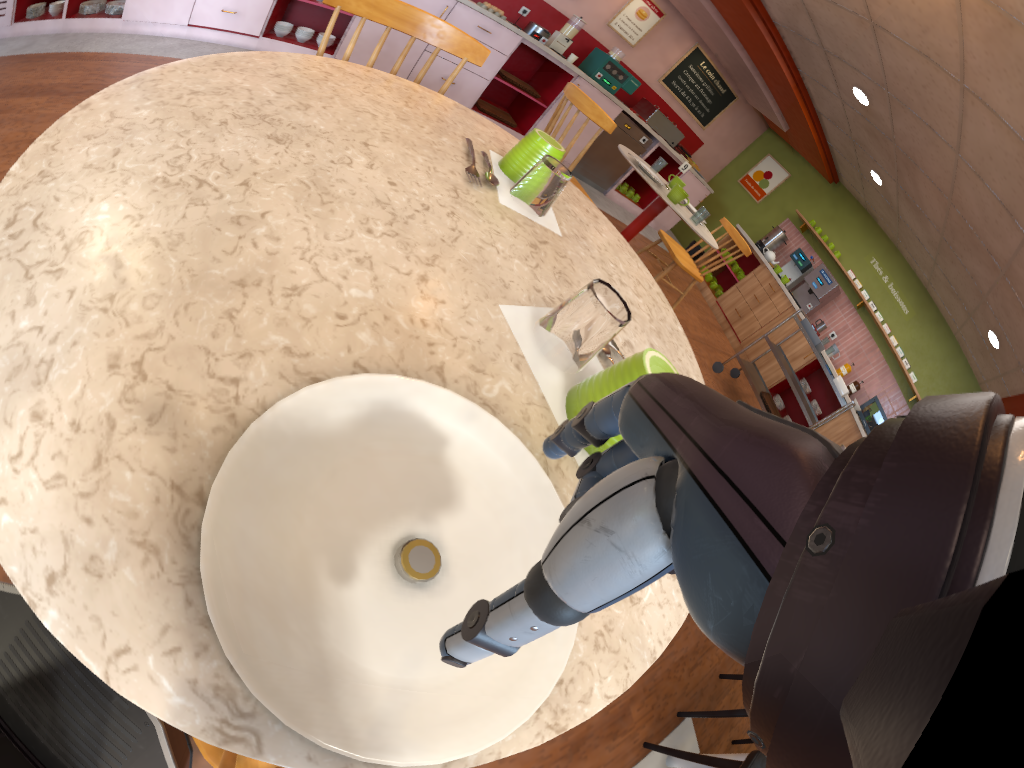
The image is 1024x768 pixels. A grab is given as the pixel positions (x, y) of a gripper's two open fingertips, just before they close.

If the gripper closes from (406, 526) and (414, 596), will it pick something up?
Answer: Yes

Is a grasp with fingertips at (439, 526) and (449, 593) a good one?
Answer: No

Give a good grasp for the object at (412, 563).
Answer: [[399, 523], [430, 600]]

